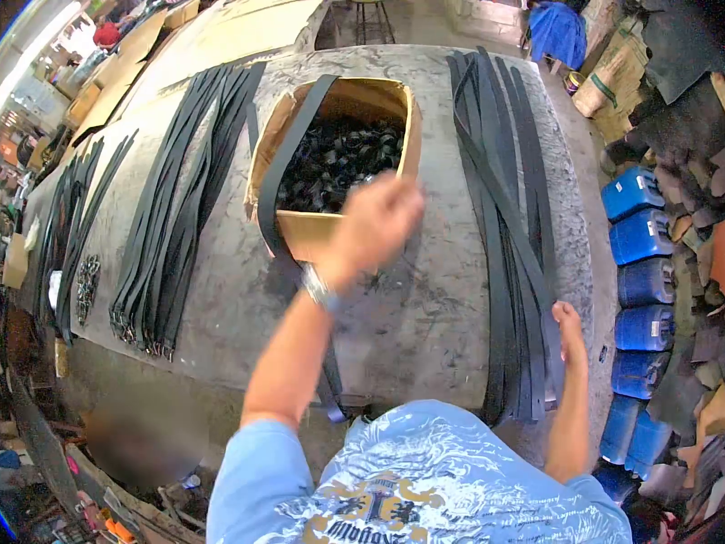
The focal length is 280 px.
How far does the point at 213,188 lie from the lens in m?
0.728

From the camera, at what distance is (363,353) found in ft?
1.932

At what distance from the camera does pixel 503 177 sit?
629mm

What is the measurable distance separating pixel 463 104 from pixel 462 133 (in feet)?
0.386

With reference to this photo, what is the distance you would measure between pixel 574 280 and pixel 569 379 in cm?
29.6

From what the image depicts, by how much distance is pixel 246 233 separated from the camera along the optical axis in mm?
699

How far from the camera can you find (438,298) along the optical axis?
59.9cm

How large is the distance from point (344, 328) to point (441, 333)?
0.701ft

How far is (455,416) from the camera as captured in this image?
39.0cm

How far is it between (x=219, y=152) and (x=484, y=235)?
81.7 cm

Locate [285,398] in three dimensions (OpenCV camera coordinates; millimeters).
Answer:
(-96, 158, 313)

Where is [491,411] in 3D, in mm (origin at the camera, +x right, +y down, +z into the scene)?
(296, 314, 525)

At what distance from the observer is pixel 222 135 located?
2.508 ft

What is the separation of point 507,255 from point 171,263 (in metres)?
0.895

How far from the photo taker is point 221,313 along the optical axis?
2.189 ft

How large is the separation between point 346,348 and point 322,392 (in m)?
0.113

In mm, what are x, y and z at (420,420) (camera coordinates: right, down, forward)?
(91, 230, 383)

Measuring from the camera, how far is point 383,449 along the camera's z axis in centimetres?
30.3
